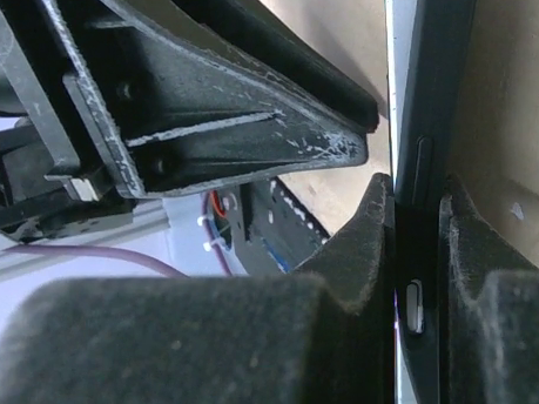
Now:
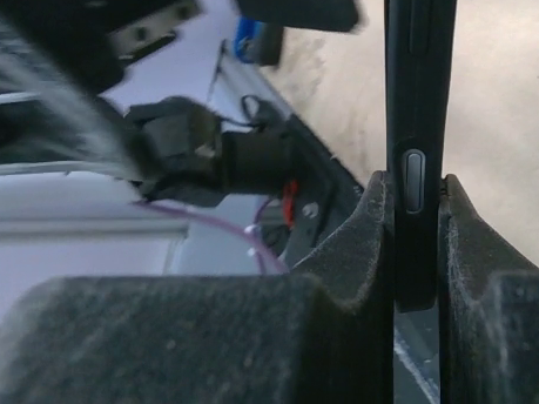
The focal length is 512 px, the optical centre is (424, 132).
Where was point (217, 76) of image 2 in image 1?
hidden
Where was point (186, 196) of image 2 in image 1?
[80, 227]
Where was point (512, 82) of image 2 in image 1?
[358, 15]
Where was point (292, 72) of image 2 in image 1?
hidden
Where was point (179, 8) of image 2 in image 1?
moved
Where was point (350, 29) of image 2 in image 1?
moved
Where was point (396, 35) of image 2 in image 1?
moved
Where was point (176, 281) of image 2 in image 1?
on the gripper
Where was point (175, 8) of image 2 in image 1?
moved
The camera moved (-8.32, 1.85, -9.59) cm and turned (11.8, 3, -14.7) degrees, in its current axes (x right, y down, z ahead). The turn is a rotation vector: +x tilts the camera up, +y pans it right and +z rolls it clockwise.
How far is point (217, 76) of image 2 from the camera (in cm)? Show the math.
Same point in image 1: hidden, so can't triangulate
Estimated depth ≈ 74.3 cm
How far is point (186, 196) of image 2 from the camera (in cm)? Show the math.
Same point in image 1: (80, 227)
Lens distortion: small
Corrected for the turn = (80, 227) rotated by (-11.8, -3, 14.7) degrees = (-5, 242)
Disparity in x = -5 - 186 = -191 px
Pixels from centre = -5 - 424 = -429 px
Depth = (focal length * move right - pixels from centre * move ahead) / disparity = (512 * (-8.32) - (-429) * (-9.59)) / (-191) = (-4259.84 - 4114.11) / (-191) = -8373.95 / (-191) = 43.8 cm
